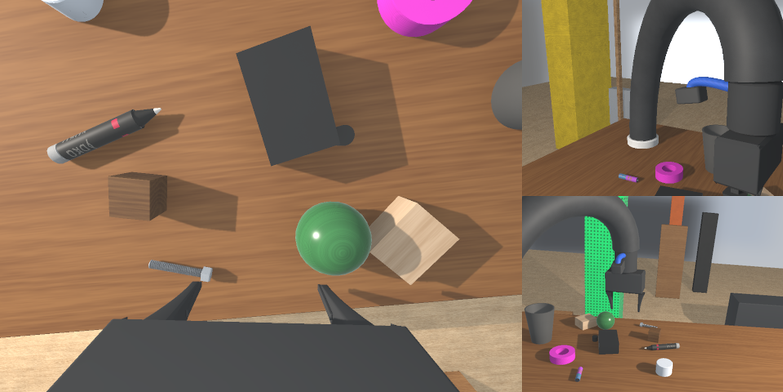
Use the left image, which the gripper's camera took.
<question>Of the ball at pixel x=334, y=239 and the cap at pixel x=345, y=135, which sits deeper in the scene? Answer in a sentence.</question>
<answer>The cap is further.</answer>
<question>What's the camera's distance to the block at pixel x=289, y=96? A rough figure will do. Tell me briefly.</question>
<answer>Maybe 7 inches.</answer>
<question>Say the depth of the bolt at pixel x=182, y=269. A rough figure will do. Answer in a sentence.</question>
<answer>Its depth is about 9 inches.</answer>
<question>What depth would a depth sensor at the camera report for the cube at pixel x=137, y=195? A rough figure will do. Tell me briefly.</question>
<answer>7 inches.</answer>
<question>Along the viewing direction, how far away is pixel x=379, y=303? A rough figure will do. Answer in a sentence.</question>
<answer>I'd estimate 9 inches.</answer>
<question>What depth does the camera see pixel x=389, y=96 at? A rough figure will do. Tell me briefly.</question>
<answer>Roughly 8 inches from the viewpoint.</answer>
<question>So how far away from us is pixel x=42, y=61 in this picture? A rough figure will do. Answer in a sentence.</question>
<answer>Pixel x=42, y=61 sits about 8 inches away.</answer>
